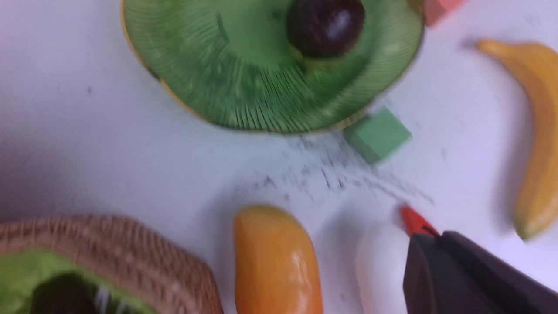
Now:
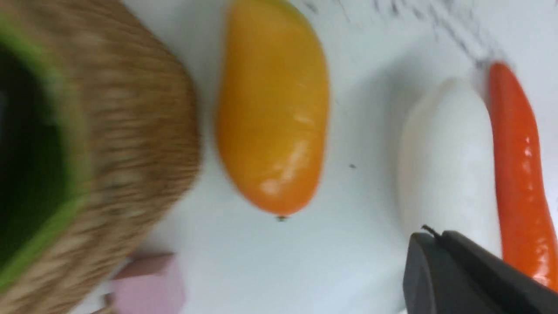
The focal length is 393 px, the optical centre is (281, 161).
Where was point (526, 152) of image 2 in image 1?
hidden
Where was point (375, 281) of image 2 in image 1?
out of view
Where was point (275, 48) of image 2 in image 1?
[272, 239]
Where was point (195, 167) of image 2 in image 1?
out of view
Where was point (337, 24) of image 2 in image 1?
[304, 201]
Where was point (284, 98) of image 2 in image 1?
[287, 272]
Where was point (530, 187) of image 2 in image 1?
hidden
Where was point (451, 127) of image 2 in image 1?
[404, 260]
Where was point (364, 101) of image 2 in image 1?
[338, 250]
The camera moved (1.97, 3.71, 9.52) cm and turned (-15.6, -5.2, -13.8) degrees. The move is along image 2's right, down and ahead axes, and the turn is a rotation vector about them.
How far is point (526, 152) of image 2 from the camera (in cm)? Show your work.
In image 1: hidden, so can't triangulate
Depth by eye ≈ 24.1 cm
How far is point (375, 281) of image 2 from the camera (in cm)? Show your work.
In image 1: out of view, so can't triangulate
Depth by eye ≈ 28.1 cm
